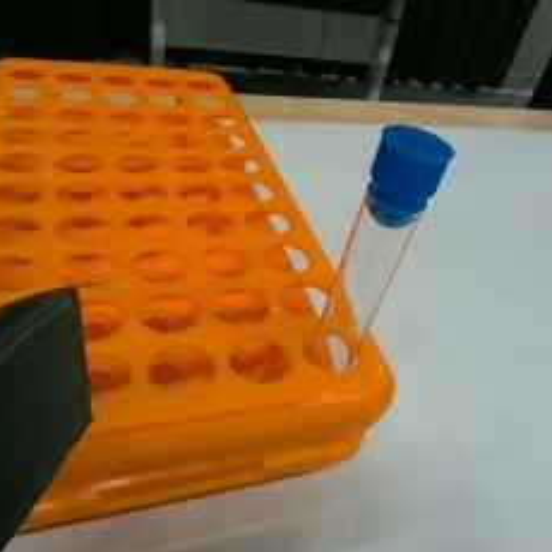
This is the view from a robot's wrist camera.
left or right: which way does the orange perforated plastic rack at 126,202 go to reach the blue cap at 414,154?
right

To get to the orange perforated plastic rack at 126,202, which way along the depth axis does the blue cap at 414,154 move, closer to the camera or farther from it?
farther

